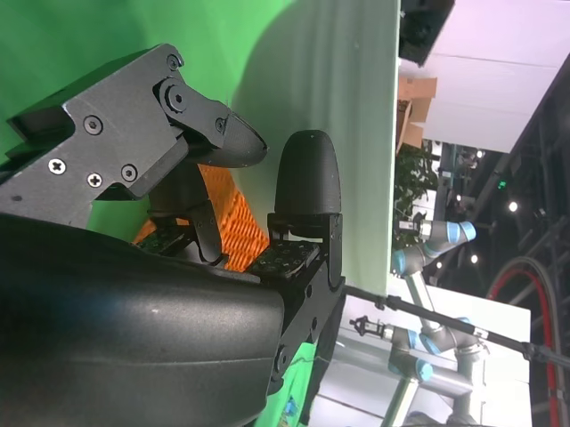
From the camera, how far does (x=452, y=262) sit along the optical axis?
4.799 meters

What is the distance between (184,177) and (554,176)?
4904mm

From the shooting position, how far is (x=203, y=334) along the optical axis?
0.061m

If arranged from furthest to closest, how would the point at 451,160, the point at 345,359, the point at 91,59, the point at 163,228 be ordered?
the point at 451,160 > the point at 345,359 > the point at 91,59 > the point at 163,228

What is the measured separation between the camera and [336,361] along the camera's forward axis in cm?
163.0

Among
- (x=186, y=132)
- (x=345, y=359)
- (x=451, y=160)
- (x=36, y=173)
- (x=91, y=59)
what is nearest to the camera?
(x=36, y=173)

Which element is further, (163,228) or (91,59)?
(91,59)

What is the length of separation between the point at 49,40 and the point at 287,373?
774mm

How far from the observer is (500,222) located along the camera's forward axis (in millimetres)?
4646

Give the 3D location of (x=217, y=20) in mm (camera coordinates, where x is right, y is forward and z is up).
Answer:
(-78, 374, 209)

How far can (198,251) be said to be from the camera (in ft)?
0.468

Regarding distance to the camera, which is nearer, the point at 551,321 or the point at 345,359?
the point at 345,359

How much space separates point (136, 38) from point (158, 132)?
0.238 m

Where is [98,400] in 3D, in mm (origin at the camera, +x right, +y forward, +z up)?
(-28, 50, -27)

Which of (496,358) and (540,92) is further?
(540,92)

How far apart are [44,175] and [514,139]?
304.1cm

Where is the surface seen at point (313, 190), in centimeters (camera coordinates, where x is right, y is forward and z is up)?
(0.9, 12.4, 0.8)

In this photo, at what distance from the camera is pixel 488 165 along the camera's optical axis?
461.5 centimetres

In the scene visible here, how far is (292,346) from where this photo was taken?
9.6cm

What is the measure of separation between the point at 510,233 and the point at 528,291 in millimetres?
915

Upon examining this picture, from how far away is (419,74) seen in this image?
2.346m

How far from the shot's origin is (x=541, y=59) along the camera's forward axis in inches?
82.37

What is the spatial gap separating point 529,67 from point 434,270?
3.216m
